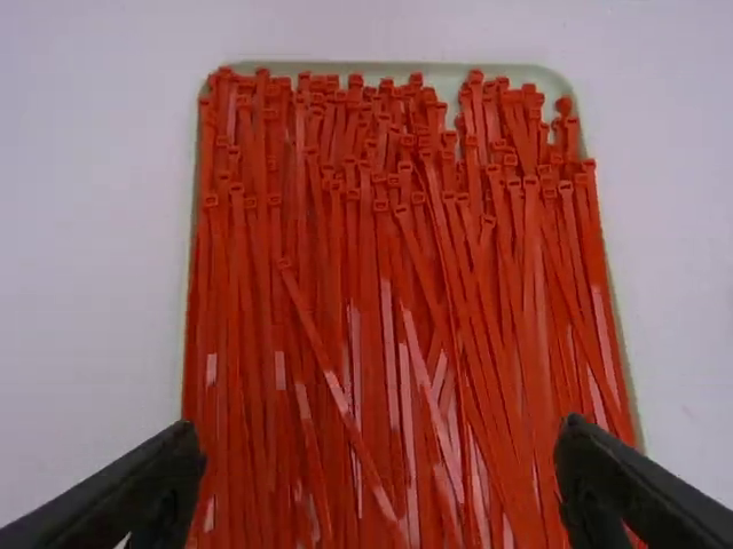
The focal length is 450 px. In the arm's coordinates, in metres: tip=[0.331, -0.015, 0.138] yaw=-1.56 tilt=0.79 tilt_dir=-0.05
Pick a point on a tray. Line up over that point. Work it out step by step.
Tray: at (389, 68)
Going straight down, the gripper lands at: (360, 436)
Error right in the image ≈ 0.019 m
Error up in the image ≈ 0.246 m
Image right, in the arm's axes = (cos(yaw), sin(yaw)) = (cos(-1.56), sin(-1.56)) = (0.011, -1.000)
Image up, in the arm's axes = (-sin(yaw), cos(yaw)) = (1.000, 0.011)
Move = error right × image right + error up × image up = 0.019 × (0.011, -1.000) + 0.246 × (1.000, 0.011) = (0.246, -0.016) m
New position = tip + move = (0.331, -0.015) + (0.246, -0.016) = (0.577, -0.031) m
Length of the move = √(0.246² + (-0.016)²) = 0.247 m
Already lined up (within 0.02 m)? 0.247 ≥ 0.02, so no
